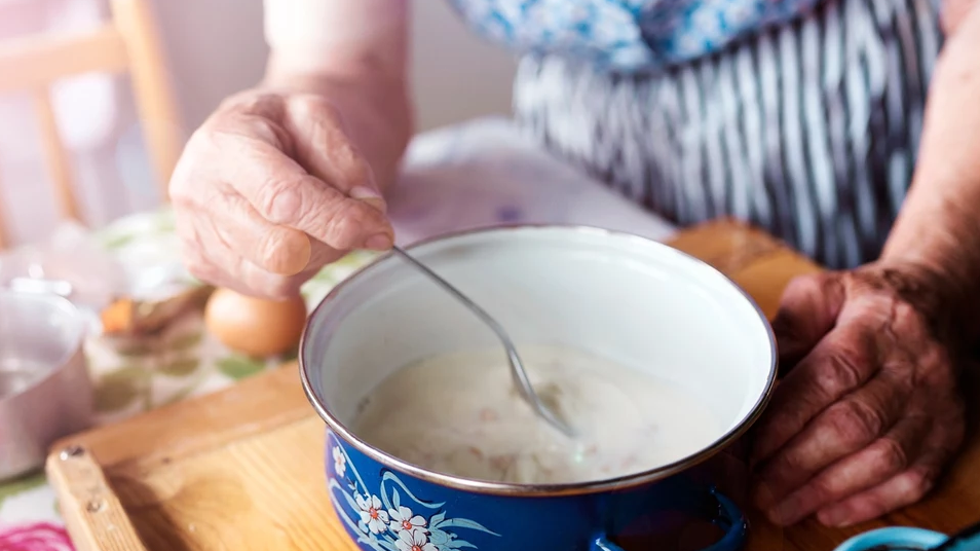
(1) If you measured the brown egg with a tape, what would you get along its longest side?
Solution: About 59 mm.
